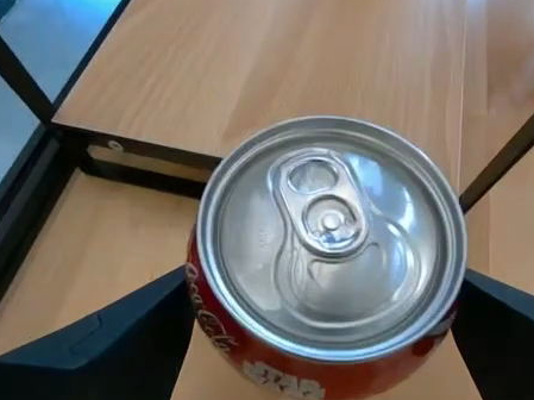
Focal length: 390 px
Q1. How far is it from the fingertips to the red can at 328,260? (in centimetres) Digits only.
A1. 3.5

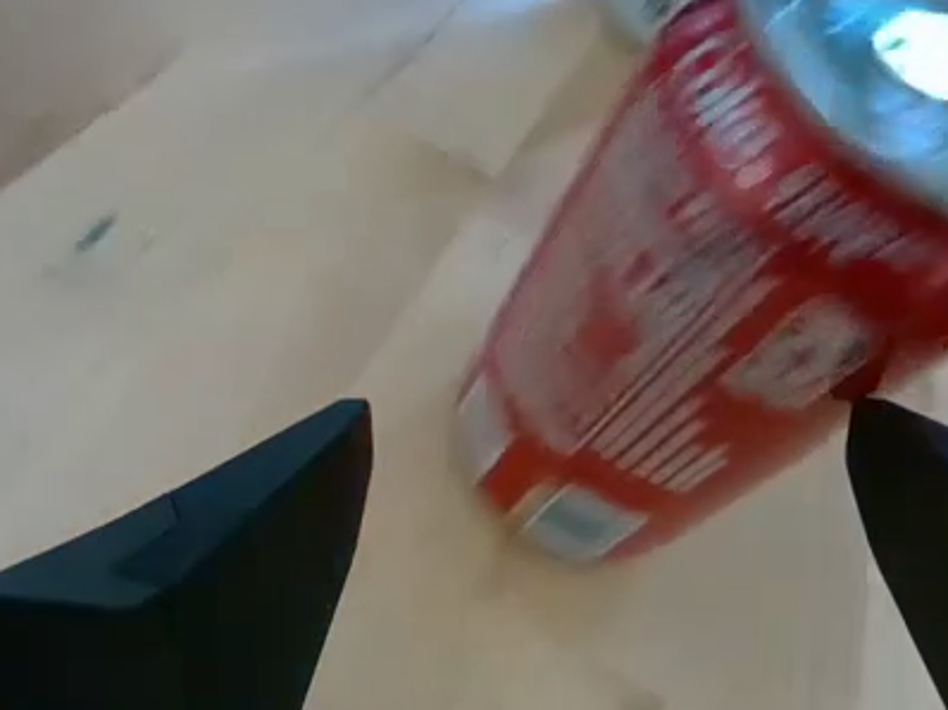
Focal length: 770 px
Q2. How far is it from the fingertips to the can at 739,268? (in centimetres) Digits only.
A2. 3.0

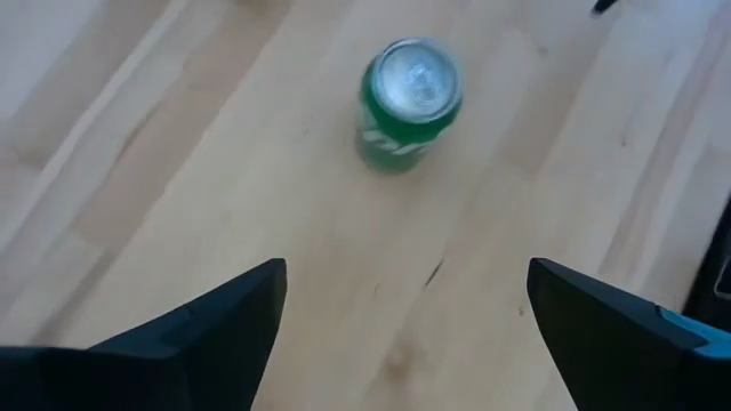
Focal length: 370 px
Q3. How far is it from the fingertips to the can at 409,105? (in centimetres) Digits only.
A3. 13.8

